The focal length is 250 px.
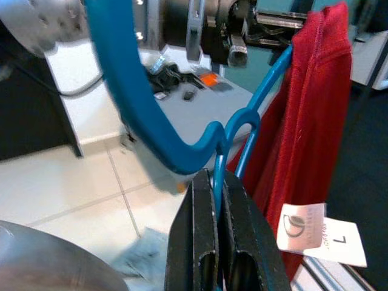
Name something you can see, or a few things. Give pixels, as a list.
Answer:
- blue hanger [133,115]
- white size label [318,233]

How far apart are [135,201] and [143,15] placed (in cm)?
95.6

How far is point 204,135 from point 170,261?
0.124ft

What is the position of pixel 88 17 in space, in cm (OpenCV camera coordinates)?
(-3.0, -3.5, 6.8)

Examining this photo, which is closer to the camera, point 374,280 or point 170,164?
point 170,164

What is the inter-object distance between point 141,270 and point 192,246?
0.89m

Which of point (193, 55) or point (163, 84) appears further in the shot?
point (163, 84)

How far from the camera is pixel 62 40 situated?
0.20 metres

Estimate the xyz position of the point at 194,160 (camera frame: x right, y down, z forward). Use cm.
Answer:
(0.0, 0.5, 6.9)

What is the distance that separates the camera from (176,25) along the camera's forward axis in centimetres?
19.2

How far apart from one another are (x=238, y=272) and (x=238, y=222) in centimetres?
1.3

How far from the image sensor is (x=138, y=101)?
0.07 m

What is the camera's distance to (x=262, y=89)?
0.11m

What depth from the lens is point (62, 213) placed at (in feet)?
3.24

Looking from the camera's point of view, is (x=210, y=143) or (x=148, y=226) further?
(x=148, y=226)

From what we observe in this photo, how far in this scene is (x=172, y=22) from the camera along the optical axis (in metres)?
0.19

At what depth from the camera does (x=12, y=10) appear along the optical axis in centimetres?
17.7

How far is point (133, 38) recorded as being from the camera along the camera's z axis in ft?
0.23
